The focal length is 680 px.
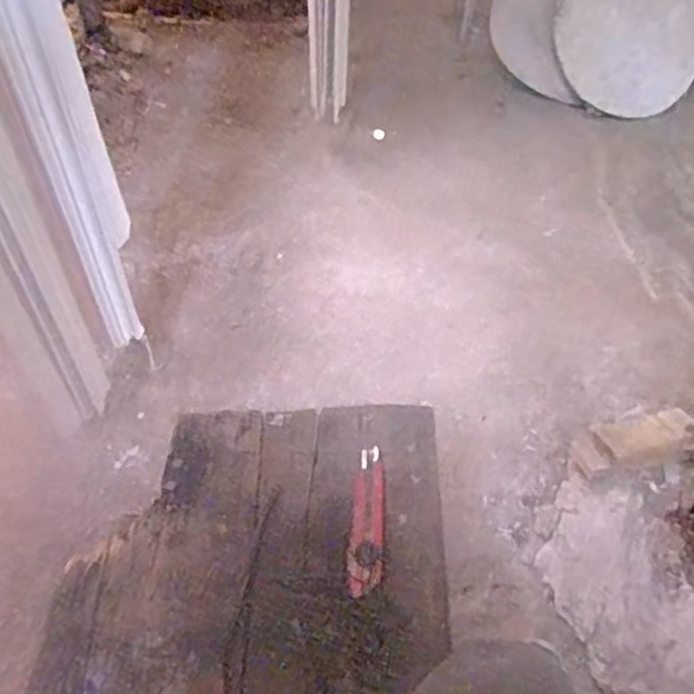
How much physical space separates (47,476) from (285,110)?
1.266 m

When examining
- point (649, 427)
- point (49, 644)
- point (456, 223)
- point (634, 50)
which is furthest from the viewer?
point (634, 50)

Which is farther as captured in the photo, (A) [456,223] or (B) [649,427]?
(A) [456,223]

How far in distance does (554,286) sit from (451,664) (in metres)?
1.126

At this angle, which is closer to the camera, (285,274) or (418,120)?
(285,274)

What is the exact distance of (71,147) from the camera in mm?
1053

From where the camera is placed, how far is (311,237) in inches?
64.33

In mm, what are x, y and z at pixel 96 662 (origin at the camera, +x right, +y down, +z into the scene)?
(-214, 270, 586)

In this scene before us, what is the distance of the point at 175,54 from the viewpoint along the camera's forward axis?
2146 millimetres

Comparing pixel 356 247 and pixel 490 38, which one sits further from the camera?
pixel 490 38

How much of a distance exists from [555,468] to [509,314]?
1.286 feet

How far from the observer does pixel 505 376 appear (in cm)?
138.6

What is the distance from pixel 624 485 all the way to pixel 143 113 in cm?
156.5

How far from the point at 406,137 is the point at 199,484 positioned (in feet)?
4.904

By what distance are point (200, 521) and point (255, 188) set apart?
1.243m

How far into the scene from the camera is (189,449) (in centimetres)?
71.3

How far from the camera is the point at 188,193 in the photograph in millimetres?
1721

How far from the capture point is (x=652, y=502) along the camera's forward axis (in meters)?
1.156

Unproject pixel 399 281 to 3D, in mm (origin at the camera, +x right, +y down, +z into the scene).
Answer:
(119, -149, 1566)

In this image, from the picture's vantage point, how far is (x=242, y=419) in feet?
2.428

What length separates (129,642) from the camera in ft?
1.964

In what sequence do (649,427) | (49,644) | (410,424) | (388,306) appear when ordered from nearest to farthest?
1. (49,644)
2. (410,424)
3. (649,427)
4. (388,306)

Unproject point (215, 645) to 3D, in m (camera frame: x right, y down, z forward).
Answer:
(-0.115, 0.260, 0.596)
